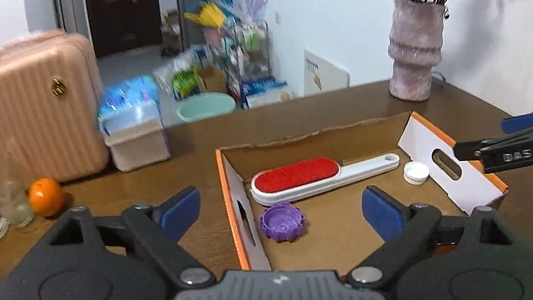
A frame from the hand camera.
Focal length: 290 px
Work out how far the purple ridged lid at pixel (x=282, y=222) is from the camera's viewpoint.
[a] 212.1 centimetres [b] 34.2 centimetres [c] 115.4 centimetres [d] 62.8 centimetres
b
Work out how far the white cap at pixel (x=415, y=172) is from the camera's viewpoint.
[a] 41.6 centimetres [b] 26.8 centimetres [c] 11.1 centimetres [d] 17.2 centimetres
a
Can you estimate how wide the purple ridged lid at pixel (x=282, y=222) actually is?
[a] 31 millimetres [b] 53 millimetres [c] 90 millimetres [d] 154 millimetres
b
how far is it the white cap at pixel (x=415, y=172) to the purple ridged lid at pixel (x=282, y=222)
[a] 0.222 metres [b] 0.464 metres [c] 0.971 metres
a
